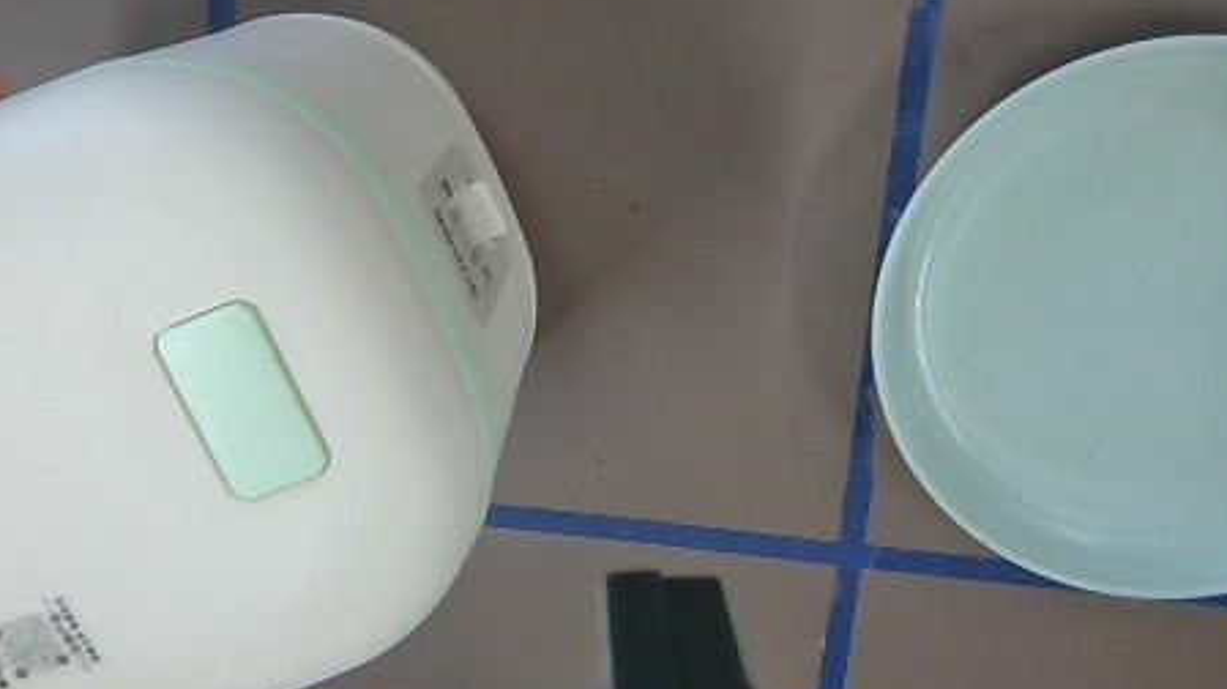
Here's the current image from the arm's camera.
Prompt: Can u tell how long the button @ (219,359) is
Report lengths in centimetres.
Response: The longest measurement of the button @ (219,359) is around 4 cm.

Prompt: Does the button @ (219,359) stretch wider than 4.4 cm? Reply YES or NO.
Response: NO.

